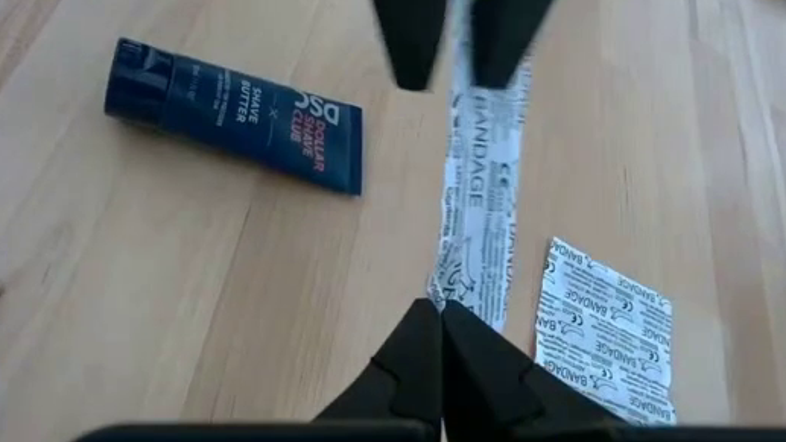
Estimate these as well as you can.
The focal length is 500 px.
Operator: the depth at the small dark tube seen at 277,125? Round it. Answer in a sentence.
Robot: The depth of the small dark tube seen at 277,125 is 20 centimeters.
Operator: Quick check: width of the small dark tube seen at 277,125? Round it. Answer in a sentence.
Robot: Side to side, the width of the small dark tube seen at 277,125 is about 3 centimeters.
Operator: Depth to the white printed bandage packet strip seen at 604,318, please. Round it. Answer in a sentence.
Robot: Along the camera's viewing axis, the white printed bandage packet strip seen at 604,318 is 26 centimeters out.
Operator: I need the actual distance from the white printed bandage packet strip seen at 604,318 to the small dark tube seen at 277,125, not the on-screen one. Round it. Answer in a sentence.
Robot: Between the white printed bandage packet strip seen at 604,318 and the small dark tube seen at 277,125, the distance is 19 centimeters.
